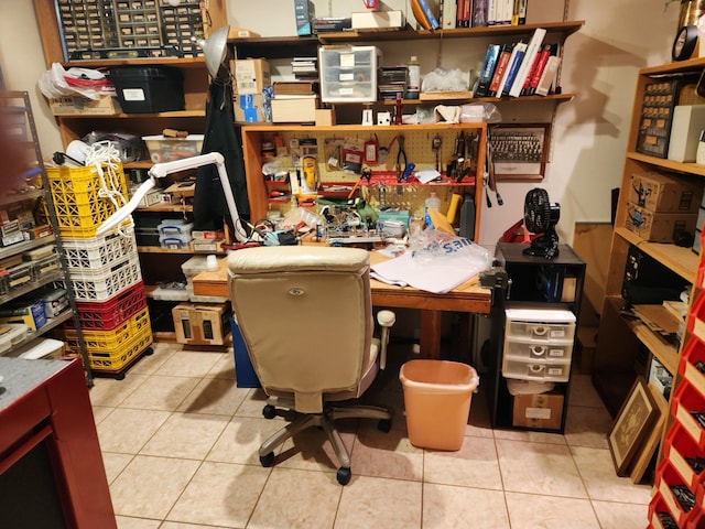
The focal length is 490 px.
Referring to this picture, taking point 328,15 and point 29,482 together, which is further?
point 328,15

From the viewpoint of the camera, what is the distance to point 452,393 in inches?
83.7

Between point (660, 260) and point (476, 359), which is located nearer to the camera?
point (660, 260)

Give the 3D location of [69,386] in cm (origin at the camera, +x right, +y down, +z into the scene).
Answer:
(-63, 27, 108)

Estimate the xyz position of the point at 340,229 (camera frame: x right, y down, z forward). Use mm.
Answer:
(-64, -193, 2721)

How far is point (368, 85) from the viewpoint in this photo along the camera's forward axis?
2.65 metres

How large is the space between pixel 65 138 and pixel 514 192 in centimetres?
285

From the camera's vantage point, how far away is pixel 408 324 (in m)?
3.27

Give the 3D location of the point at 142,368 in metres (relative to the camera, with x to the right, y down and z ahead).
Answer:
(-1.30, 0.64, 3.03)

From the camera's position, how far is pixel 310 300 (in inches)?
67.9

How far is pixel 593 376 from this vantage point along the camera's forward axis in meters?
2.78

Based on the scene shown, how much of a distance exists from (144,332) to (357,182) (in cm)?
166

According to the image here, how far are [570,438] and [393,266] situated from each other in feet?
3.82

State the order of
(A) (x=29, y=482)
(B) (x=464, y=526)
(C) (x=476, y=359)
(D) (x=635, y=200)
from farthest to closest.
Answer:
1. (C) (x=476, y=359)
2. (D) (x=635, y=200)
3. (B) (x=464, y=526)
4. (A) (x=29, y=482)

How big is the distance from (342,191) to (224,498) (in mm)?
1721

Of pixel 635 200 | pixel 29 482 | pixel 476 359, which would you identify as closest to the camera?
pixel 29 482

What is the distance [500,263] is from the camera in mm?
2305

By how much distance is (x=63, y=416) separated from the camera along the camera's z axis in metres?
1.07

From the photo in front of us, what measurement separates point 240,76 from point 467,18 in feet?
4.20

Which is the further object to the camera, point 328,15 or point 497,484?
point 328,15

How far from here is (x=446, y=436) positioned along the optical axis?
2.22 meters

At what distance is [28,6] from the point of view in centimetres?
286

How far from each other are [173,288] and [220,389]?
2.77 ft
